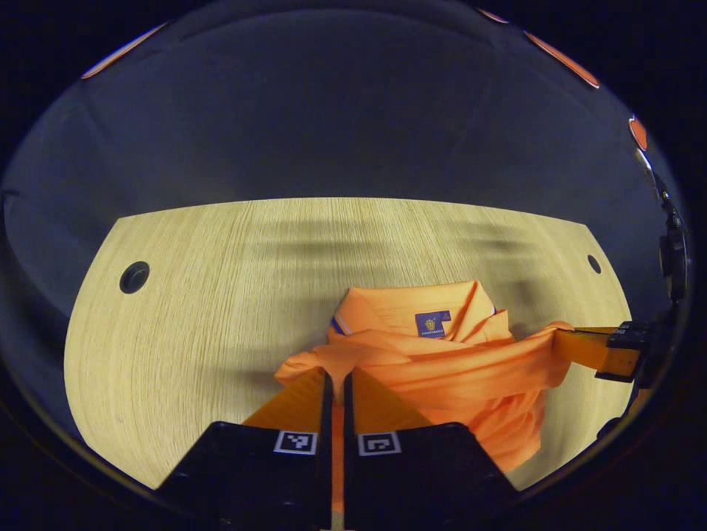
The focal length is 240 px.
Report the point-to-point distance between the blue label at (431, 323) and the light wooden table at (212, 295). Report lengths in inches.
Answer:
roughly 10.1 in
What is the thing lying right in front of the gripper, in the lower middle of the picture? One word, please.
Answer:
Shirt
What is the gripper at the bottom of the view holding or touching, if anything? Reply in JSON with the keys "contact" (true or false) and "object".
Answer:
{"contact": true, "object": "orange fabric"}
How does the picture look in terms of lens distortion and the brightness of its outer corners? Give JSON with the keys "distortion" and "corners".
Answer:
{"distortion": "strong fisheye curve", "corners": "very dark"}
